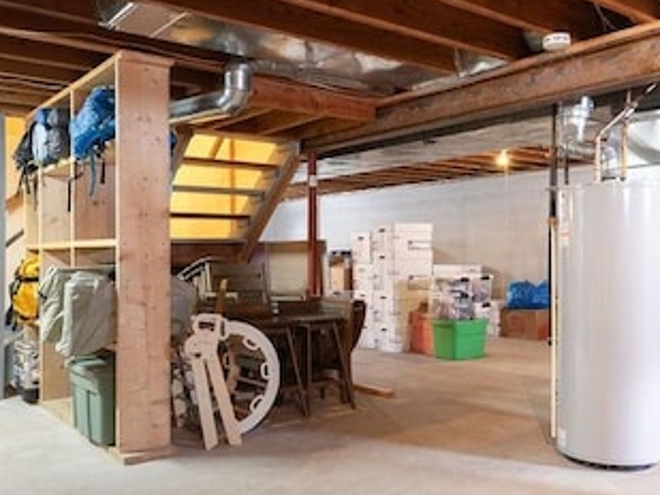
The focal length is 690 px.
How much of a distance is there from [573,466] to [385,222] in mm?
7634

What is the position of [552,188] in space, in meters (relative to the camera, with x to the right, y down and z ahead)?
(1.36, -0.36, 4.14)

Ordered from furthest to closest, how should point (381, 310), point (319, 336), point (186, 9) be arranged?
1. point (381, 310)
2. point (319, 336)
3. point (186, 9)

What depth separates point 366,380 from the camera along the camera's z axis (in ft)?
19.6

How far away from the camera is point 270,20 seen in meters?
3.56

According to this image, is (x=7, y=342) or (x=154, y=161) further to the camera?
(x=7, y=342)

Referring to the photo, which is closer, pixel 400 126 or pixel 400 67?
pixel 400 67

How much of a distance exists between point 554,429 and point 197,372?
2.12m

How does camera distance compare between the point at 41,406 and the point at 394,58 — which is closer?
the point at 394,58

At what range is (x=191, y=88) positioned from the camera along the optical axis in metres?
5.05

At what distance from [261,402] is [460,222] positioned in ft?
20.3

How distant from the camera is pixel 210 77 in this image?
4860 mm

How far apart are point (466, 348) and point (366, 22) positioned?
4478 mm

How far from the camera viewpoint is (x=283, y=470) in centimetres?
356

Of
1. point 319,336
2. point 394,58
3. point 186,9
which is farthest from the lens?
point 319,336

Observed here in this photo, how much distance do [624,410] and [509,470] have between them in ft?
2.16

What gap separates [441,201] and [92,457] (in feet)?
23.4

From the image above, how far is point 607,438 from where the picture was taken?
3.40 metres

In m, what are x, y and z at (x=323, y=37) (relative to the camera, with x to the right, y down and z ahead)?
(-0.02, -1.12, 3.72)

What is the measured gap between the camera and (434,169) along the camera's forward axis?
889cm

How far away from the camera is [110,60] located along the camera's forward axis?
13.0ft

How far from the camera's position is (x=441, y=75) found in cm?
429

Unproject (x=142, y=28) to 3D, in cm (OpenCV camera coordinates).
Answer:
(-97, -114, 371)
